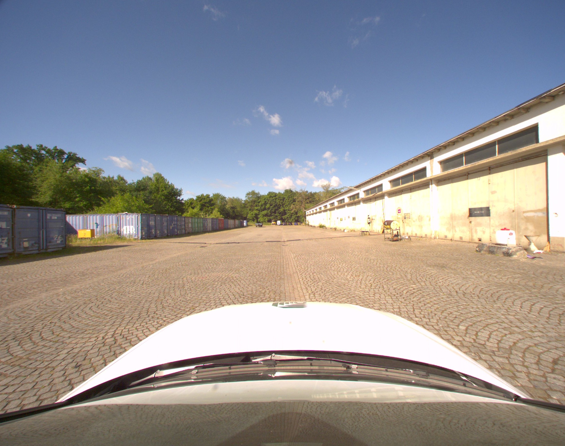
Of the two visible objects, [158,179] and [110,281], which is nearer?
[110,281]

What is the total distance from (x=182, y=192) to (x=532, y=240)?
234 ft

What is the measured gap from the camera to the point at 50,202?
37.3 meters

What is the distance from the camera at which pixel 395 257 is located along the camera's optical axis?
25.6 ft

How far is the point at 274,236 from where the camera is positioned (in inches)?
907

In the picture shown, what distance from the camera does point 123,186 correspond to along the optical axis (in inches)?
2303

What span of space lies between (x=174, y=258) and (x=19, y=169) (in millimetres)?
34684

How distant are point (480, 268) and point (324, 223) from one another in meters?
43.0

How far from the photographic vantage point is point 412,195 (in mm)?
15821

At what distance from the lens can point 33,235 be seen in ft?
37.3

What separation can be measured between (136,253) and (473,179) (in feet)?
60.4

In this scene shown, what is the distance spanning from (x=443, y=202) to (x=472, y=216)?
84.5 inches

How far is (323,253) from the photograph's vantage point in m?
9.84

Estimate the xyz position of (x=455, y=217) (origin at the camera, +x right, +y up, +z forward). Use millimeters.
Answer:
(9610, 250, 12057)

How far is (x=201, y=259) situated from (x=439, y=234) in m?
14.0

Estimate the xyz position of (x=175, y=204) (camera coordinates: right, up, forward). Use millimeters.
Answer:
(-34840, 5457, 66560)

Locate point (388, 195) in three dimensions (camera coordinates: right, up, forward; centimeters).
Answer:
(933, 243, 1935)

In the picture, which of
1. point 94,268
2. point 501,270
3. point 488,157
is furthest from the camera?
point 488,157

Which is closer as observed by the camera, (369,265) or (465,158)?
(369,265)

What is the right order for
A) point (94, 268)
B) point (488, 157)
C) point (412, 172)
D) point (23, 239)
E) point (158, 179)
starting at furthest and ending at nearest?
point (158, 179) > point (412, 172) > point (23, 239) > point (488, 157) > point (94, 268)

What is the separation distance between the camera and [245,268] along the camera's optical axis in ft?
23.5

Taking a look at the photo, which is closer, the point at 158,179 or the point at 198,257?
the point at 198,257

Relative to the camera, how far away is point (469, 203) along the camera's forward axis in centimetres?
1110
